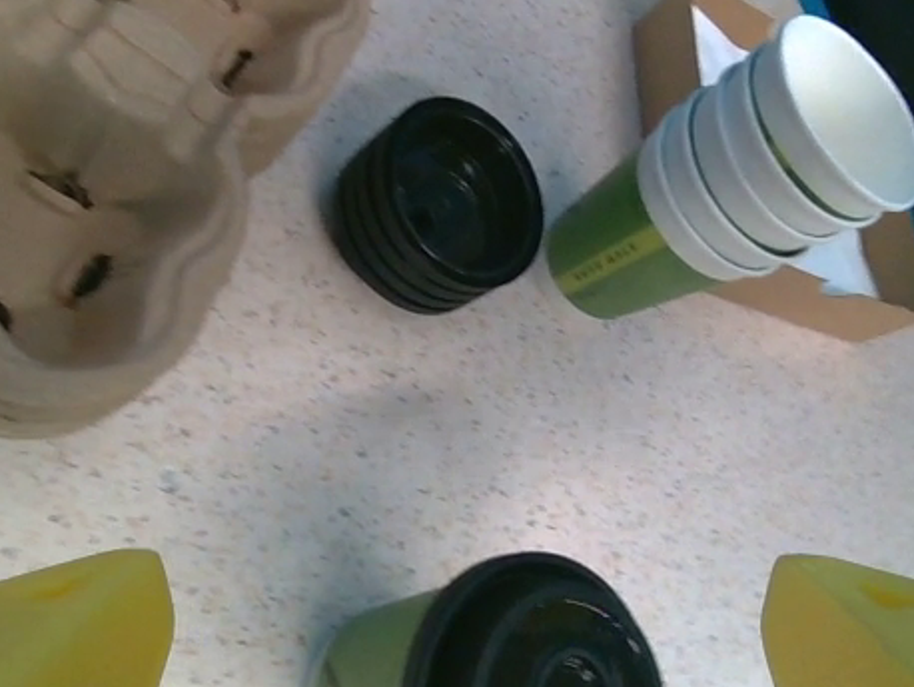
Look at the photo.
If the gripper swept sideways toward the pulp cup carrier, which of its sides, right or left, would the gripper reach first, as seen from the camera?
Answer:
right
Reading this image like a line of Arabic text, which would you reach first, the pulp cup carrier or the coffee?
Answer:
the coffee
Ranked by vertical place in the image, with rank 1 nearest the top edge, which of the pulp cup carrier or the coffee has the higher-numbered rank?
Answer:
the coffee
